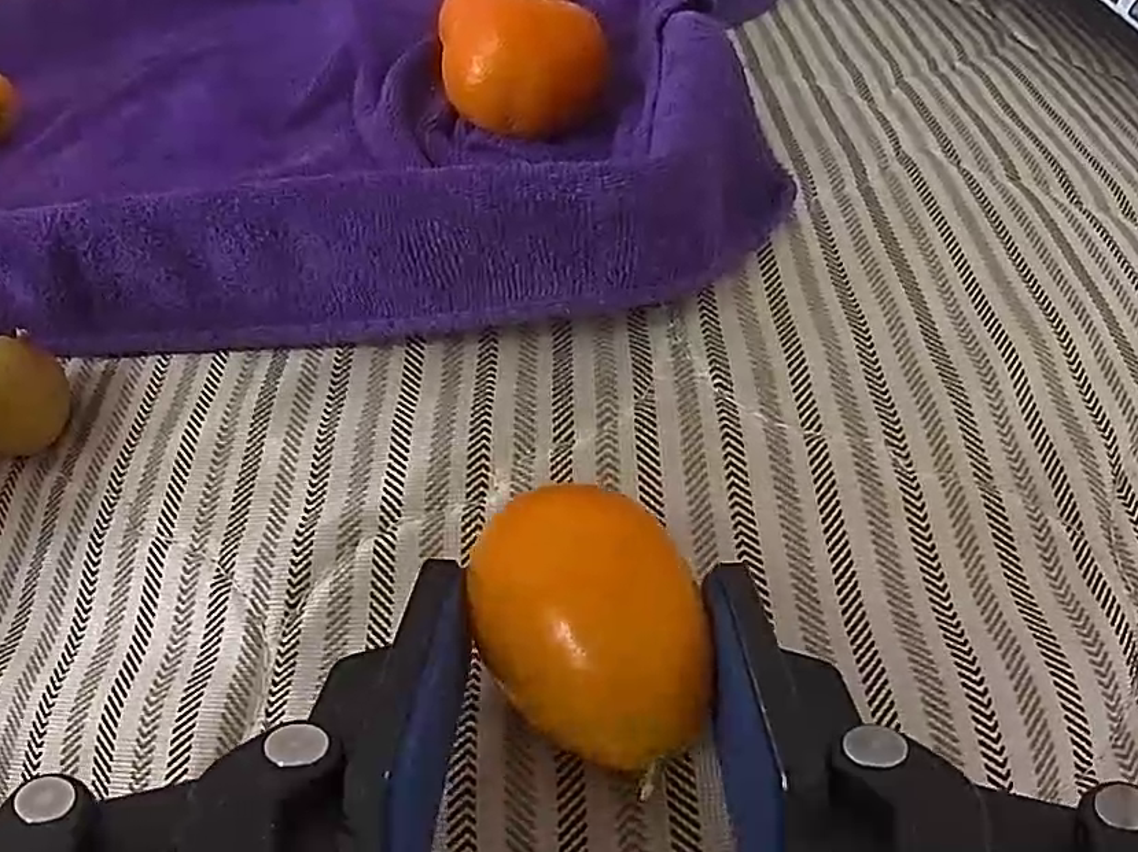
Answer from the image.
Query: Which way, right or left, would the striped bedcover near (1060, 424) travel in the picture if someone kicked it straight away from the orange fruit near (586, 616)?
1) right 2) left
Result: 1)
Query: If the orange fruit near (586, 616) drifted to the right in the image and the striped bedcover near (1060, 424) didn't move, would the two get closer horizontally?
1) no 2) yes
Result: 2)
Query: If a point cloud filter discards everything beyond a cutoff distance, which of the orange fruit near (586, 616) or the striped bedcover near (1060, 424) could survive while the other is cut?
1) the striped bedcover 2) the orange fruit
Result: 2)
